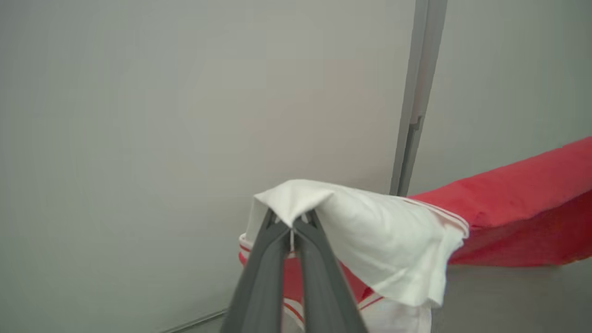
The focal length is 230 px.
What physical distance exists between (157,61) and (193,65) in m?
0.04

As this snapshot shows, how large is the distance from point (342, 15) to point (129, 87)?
0.998 feet

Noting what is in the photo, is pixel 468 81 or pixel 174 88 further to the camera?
pixel 468 81

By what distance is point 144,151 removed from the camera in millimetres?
294

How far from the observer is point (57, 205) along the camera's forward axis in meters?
0.31

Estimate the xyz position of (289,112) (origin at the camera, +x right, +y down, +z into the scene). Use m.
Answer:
(-0.010, -0.104, 0.366)

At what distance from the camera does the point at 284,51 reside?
1.027ft

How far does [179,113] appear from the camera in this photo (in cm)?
26.9

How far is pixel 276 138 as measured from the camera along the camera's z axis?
38.0cm

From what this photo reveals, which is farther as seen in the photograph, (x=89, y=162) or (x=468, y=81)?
(x=468, y=81)

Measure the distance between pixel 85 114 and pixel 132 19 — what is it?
125 millimetres

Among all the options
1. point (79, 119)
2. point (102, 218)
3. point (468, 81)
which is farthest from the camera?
point (468, 81)

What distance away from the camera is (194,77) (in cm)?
25.6

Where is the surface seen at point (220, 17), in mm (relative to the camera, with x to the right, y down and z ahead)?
(-92, -194, 269)

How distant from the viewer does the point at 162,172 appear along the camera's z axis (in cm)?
32.4

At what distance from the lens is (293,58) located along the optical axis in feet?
1.06

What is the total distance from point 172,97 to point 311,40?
0.677 feet

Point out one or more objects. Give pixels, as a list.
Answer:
- white sleeve (370, 231)
